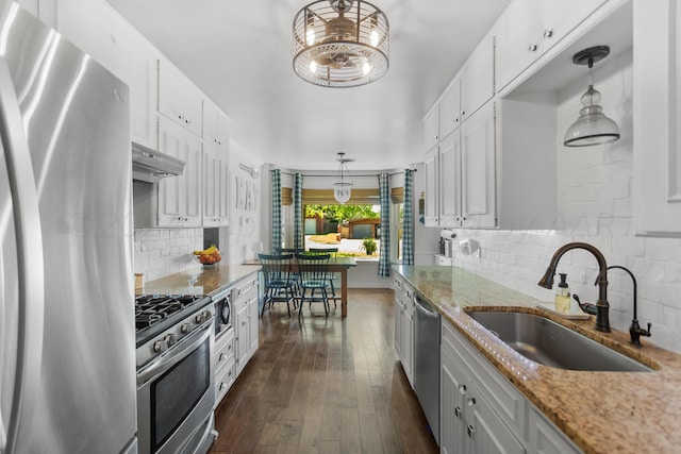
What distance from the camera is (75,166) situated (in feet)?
2.59

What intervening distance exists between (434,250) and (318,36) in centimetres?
540

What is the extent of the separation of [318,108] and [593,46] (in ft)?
7.58

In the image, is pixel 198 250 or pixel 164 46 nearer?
pixel 164 46

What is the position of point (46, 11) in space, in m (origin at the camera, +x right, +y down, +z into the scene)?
(-1.19, -0.87, 1.39)

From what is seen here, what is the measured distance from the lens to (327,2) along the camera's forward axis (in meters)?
1.73

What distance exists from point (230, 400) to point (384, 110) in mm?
2784

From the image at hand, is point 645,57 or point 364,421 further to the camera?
point 364,421

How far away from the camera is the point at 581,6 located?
48.5 inches

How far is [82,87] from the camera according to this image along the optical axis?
2.68 feet

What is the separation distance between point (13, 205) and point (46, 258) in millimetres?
142

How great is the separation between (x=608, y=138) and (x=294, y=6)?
5.11 ft

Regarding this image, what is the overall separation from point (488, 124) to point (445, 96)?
928mm

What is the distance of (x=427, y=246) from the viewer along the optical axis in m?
6.61

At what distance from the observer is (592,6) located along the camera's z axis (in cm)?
118

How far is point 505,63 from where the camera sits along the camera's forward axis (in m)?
1.78

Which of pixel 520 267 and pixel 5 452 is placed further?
pixel 520 267

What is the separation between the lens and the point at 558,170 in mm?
1863

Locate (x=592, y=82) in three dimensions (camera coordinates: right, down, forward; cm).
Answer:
(110, -63, 151)

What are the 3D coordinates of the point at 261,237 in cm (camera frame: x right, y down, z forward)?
(-148, 20, 643)

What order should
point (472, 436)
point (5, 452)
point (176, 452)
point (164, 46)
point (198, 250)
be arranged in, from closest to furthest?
point (5, 452), point (472, 436), point (176, 452), point (164, 46), point (198, 250)

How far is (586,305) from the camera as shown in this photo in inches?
61.2

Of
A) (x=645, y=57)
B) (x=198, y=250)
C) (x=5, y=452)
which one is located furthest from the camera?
(x=198, y=250)
